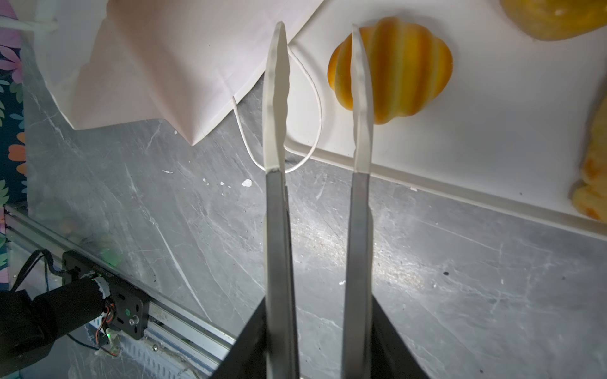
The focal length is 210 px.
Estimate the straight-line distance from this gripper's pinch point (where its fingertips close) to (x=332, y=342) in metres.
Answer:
0.181

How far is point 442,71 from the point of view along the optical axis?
0.148m

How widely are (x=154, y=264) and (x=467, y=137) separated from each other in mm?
417

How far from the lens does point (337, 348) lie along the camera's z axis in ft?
0.763

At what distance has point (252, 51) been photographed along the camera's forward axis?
0.724 feet

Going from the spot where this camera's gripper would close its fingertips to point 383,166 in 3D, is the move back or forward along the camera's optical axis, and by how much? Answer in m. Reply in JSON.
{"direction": "forward", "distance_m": 0.100}

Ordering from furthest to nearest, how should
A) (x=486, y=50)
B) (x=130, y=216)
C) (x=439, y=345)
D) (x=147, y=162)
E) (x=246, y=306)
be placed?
(x=130, y=216), (x=147, y=162), (x=246, y=306), (x=439, y=345), (x=486, y=50)

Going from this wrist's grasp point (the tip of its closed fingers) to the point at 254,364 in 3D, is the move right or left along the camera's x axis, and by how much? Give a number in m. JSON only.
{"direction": "left", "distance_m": 0.019}

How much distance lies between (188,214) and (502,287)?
345mm

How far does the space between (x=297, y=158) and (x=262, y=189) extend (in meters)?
0.054

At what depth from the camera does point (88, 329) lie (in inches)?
14.03

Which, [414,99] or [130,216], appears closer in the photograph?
[414,99]

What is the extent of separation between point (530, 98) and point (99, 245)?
1.888 feet

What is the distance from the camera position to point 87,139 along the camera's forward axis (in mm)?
332

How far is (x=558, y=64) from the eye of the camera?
0.492 feet

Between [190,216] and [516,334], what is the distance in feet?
1.179

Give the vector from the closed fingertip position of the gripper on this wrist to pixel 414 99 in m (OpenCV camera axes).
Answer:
(0.067, -0.103, 0.050)

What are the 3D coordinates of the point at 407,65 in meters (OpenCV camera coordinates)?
(0.058, -0.071, 0.137)

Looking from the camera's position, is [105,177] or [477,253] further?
[105,177]

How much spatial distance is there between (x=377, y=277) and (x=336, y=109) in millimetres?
159

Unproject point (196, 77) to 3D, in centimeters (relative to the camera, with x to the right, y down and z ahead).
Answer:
(-14.2, -11.6, 24.9)

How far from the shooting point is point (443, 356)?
199 millimetres

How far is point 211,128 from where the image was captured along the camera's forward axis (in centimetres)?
25.3

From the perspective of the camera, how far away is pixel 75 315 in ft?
0.985

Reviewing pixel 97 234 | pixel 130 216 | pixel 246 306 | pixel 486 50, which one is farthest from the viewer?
pixel 97 234

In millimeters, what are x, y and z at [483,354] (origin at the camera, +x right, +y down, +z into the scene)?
(147, 143, 188)

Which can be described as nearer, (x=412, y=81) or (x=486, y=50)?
(x=412, y=81)
